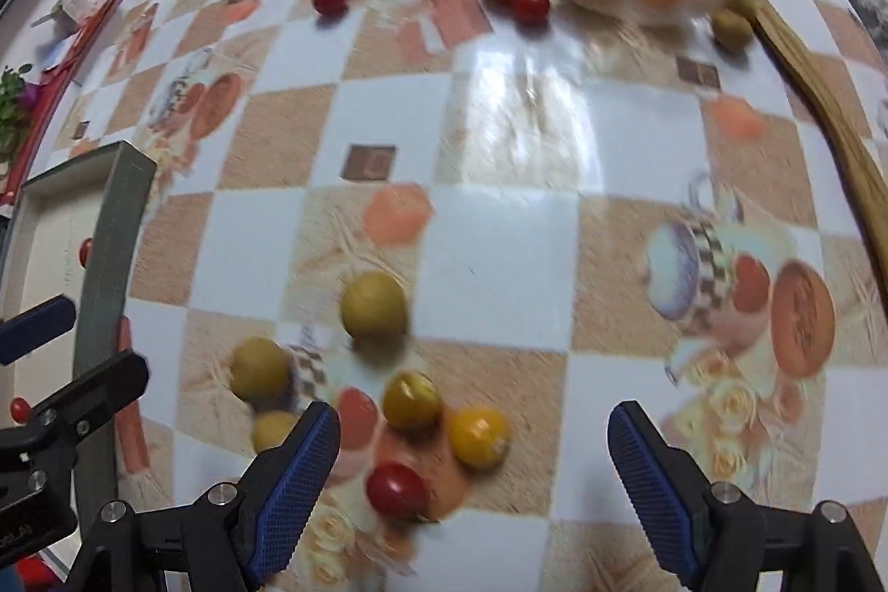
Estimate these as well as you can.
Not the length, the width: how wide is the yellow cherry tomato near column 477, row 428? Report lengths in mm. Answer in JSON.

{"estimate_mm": 21}

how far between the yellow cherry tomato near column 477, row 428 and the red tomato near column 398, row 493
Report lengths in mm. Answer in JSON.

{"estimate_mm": 38}

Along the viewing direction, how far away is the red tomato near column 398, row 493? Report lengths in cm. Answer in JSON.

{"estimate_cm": 13.7}

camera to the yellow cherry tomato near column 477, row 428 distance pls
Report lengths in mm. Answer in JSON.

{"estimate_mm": 139}

